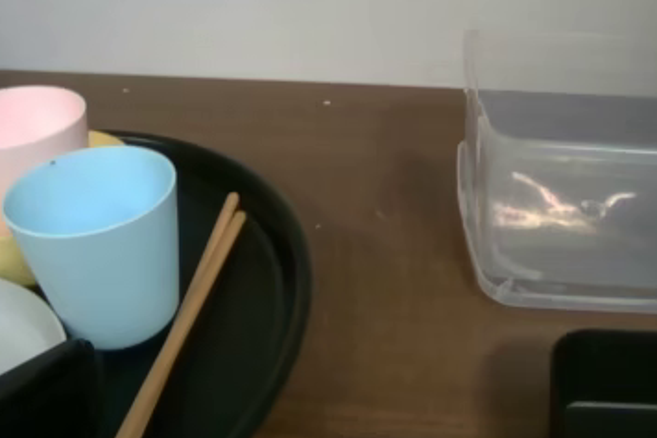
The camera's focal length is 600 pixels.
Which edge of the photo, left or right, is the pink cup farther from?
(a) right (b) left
a
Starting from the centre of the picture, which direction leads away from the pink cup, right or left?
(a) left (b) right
b
